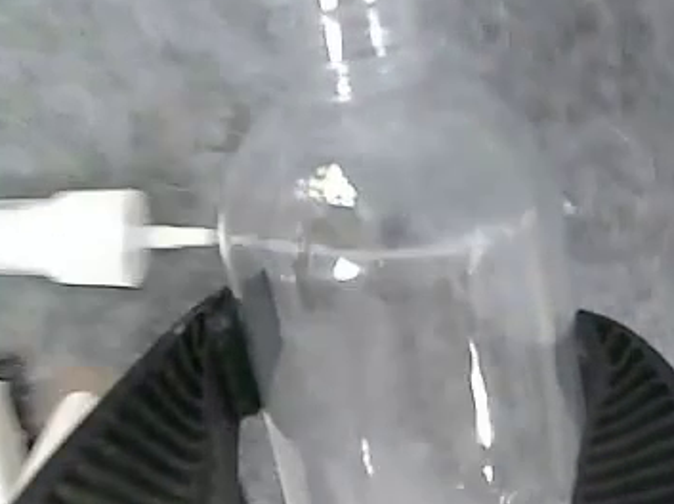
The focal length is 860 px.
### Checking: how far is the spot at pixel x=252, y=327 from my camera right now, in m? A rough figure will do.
roughly 0.13 meters

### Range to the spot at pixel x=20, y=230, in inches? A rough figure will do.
roughly 9 inches

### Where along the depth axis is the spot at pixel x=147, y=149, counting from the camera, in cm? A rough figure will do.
roughly 21 centimeters

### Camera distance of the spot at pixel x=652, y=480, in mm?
roughly 93 millimeters

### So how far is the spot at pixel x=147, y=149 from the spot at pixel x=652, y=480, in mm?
roughly 153 millimeters

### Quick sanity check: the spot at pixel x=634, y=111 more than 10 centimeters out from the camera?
yes

